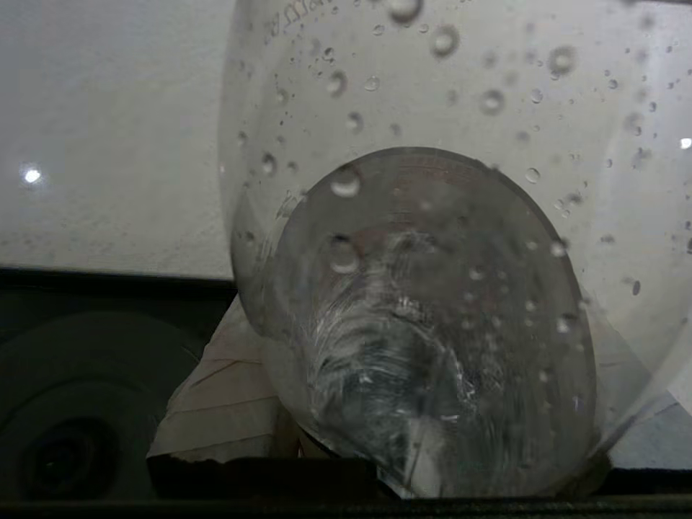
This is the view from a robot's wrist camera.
Pick the nearer of the surface at (65,295) and the surface at (135,378). Answer: The surface at (135,378) is nearer the lens.
Could you estimate how far the surface at (1,355) is from the camera, in cm? Answer: The camera is 23.3cm from the surface at (1,355).
i need the depth for the surface at (39,34)
Answer in cm. Answer: Depth: 37.1cm.
Find the distance between the surface at (1,355) and the surface at (65,295). Answer in cm. Answer: Roughly 4.1cm in a straight line.
So how far away from us is the surface at (11,386) in this picture, in cm? Answer: 22.4cm from the camera.
quick q: the surface at (201,192) under 10cm from the cam? Answer: no
I want to know how far the surface at (159,32) is from the camera. Answer in cm. Answer: Close to 38.3cm.
Between the surface at (39,34) and the surface at (11,386), how far is it, in cm? Answer: Just about 28.8cm.
